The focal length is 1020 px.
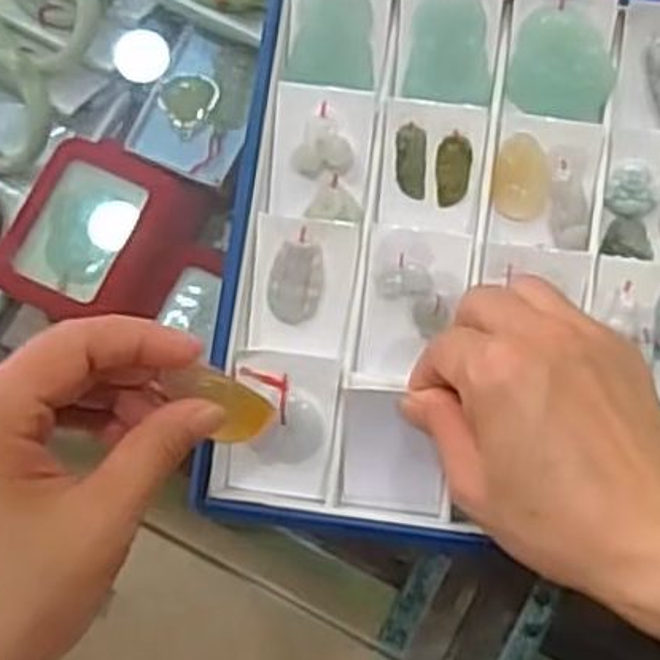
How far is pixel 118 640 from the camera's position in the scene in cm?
135.1

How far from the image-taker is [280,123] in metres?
0.44

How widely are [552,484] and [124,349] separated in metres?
0.15

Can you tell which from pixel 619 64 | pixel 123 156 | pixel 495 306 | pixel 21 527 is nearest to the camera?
pixel 21 527

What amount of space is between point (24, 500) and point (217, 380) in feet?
0.26

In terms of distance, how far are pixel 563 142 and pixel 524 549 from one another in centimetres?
17.7

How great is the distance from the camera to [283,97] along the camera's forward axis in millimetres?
435

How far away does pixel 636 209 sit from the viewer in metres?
0.42

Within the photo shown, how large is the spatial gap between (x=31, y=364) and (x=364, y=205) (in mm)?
167

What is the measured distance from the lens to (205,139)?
54.8 centimetres

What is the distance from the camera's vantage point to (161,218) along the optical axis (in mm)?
527

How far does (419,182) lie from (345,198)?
0.105 ft

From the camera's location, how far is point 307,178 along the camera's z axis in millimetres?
444

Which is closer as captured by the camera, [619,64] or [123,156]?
[619,64]

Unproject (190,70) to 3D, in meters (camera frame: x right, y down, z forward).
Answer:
(-0.073, -0.138, 0.550)

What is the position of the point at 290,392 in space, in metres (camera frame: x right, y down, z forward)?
(-0.016, 0.025, 0.430)

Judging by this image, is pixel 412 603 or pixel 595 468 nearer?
pixel 595 468

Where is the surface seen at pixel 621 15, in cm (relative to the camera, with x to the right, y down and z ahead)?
(12.2, -13.2, 41.2)

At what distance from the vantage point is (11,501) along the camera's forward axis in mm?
320

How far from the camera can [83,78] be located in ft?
1.82

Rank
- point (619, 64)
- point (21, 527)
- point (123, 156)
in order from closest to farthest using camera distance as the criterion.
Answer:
1. point (21, 527)
2. point (619, 64)
3. point (123, 156)

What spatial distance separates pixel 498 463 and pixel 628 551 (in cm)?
5.0

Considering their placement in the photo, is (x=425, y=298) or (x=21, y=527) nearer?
(x=21, y=527)
